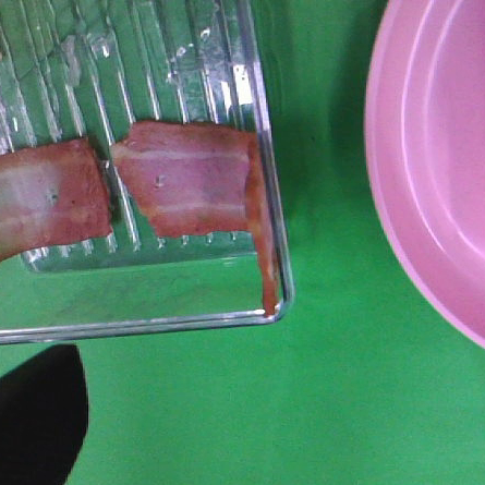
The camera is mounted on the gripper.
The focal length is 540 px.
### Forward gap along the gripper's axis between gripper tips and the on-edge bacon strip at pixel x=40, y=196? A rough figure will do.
~12cm

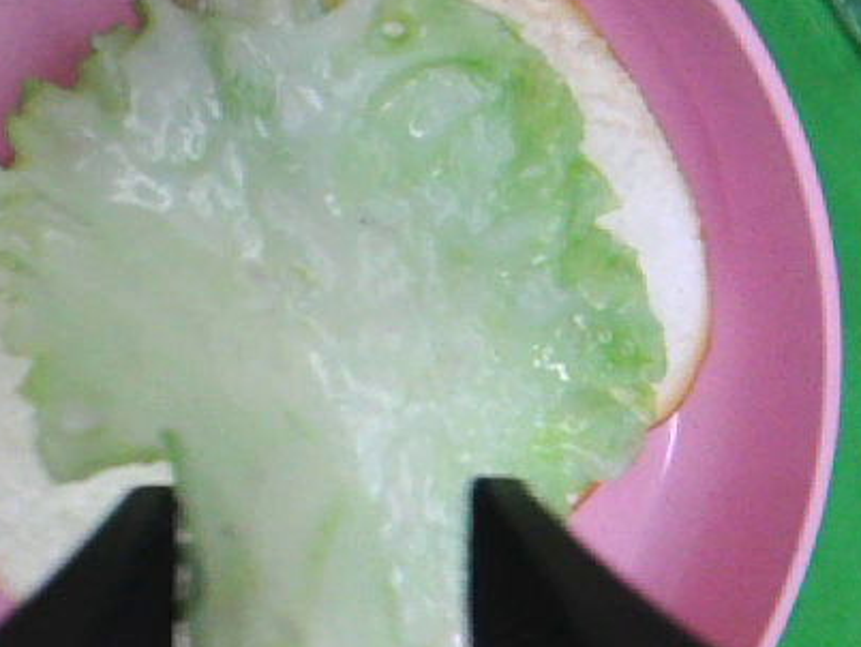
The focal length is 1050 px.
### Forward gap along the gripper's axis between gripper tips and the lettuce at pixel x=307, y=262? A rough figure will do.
~5cm

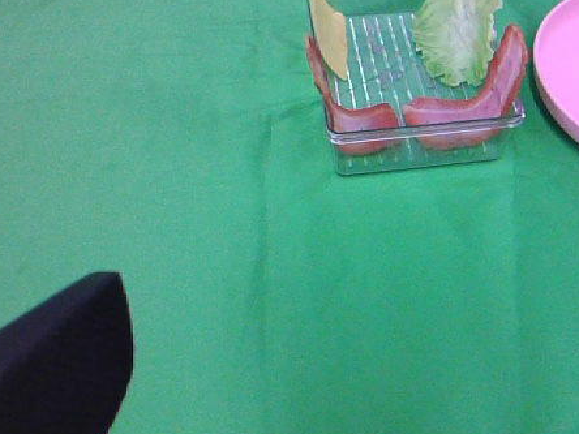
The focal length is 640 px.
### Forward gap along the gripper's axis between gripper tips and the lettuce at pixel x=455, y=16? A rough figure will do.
~39cm

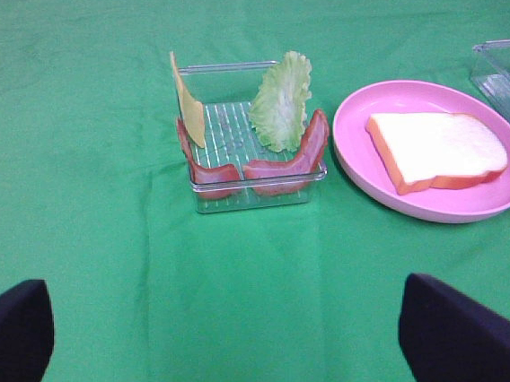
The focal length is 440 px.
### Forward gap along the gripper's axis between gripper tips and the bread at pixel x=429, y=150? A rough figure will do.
~36cm

